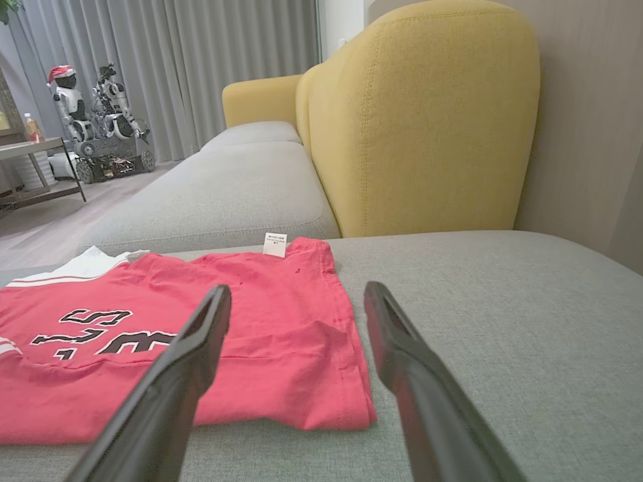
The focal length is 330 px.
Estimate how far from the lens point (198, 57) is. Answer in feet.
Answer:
10.8
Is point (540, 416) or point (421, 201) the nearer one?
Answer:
point (540, 416)
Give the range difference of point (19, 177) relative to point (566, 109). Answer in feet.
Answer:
7.2
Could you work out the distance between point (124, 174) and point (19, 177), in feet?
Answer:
2.9
